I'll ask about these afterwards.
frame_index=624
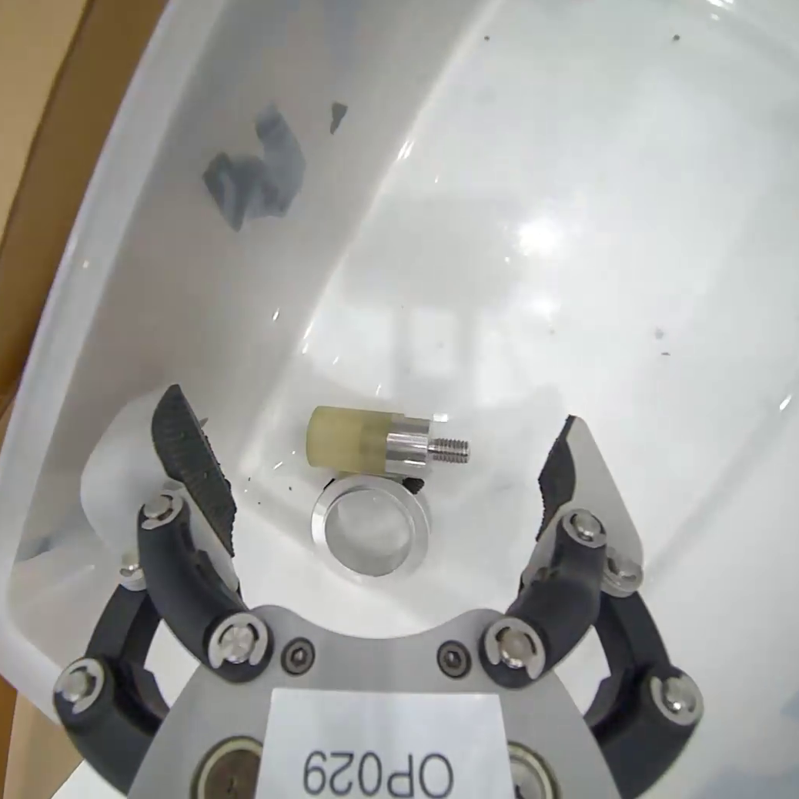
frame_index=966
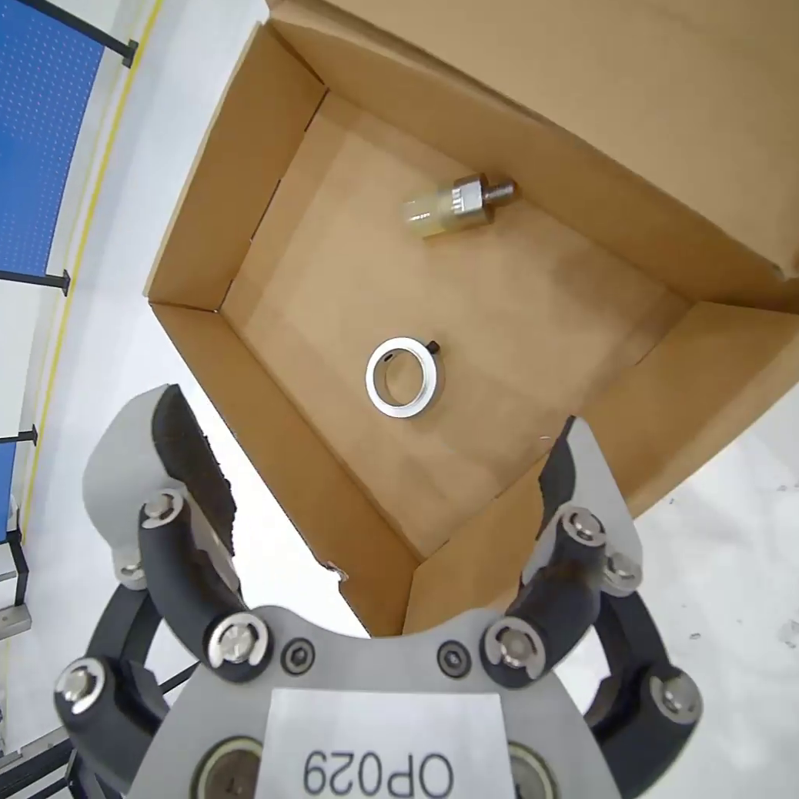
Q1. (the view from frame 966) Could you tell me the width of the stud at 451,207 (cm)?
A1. 2.5 cm.

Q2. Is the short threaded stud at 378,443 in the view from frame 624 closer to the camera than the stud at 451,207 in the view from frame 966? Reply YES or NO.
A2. YES.

